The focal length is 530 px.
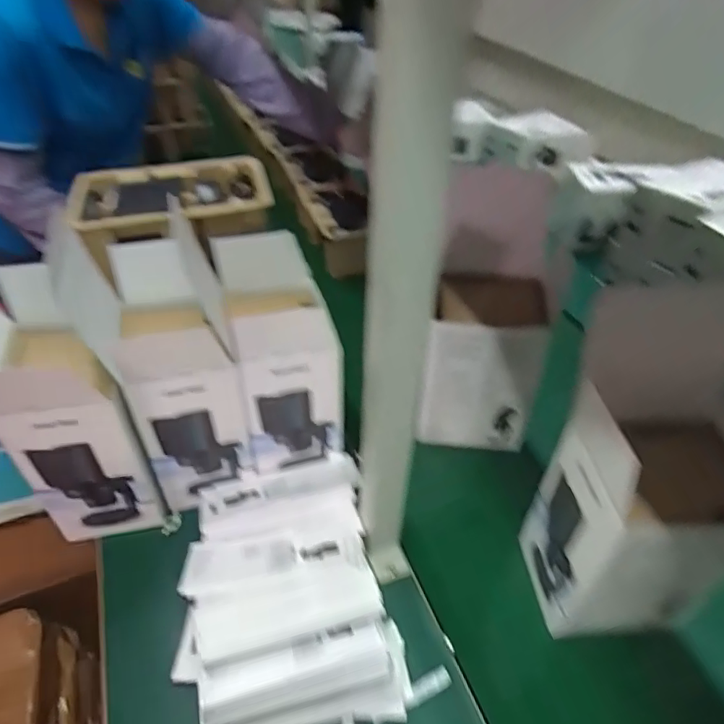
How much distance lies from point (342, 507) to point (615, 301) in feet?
1.248

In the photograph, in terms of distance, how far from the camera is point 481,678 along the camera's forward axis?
28.37 inches

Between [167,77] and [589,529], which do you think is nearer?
[589,529]

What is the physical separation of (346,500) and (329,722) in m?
0.226

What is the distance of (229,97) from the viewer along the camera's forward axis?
1.330 metres

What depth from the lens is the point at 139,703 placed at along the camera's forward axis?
0.591m

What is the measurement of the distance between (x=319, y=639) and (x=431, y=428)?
13.83 inches

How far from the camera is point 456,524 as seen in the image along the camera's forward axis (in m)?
0.740

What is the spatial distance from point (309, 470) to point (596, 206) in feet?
2.707

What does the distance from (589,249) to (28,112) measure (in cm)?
118.7

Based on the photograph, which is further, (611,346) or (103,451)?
(103,451)

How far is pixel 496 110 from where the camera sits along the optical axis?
1455mm

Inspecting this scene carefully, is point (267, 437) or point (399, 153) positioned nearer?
point (399, 153)

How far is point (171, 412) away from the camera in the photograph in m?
0.572

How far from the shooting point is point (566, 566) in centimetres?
55.4

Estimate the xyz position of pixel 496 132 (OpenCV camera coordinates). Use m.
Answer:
(0.351, -0.598, 1.375)

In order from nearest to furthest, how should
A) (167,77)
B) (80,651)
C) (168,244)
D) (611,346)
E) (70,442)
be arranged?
(611,346), (70,442), (168,244), (80,651), (167,77)

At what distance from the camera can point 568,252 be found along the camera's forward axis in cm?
118.5

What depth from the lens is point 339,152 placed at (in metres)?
1.297

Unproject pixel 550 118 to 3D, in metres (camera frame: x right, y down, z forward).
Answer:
(0.511, -0.657, 1.425)

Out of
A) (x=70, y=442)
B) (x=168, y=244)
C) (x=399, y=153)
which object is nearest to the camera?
(x=399, y=153)

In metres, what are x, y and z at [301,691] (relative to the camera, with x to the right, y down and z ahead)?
(-0.058, 0.318, 0.510)

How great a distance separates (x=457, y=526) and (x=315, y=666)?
296mm
